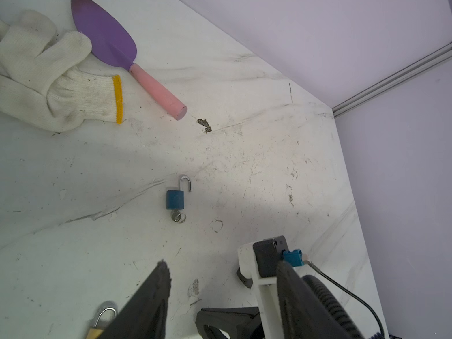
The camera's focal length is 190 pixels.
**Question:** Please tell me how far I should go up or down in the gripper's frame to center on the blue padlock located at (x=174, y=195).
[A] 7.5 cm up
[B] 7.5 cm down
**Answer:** B

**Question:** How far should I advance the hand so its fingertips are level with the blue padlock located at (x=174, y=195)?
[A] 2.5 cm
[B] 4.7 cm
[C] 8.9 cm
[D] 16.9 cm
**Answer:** D

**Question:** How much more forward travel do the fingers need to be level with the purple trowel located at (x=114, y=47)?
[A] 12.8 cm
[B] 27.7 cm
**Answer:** B

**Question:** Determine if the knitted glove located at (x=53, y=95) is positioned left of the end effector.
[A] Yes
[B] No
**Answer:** A

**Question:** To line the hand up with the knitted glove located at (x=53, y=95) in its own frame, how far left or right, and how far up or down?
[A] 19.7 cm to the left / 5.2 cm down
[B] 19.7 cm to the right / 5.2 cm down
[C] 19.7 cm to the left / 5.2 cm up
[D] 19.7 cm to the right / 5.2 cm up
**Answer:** C

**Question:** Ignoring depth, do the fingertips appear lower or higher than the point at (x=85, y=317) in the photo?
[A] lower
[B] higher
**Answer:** B

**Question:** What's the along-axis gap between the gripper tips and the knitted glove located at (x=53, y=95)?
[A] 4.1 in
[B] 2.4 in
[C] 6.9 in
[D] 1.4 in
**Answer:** C

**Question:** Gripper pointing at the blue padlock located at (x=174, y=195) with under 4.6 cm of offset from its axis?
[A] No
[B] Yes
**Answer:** A

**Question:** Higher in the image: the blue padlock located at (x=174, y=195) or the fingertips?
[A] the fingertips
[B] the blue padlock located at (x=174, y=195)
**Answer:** B

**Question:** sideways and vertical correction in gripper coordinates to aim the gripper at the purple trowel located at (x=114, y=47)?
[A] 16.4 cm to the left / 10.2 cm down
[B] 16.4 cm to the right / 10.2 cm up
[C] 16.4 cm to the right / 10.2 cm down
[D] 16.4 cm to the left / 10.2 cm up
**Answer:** D

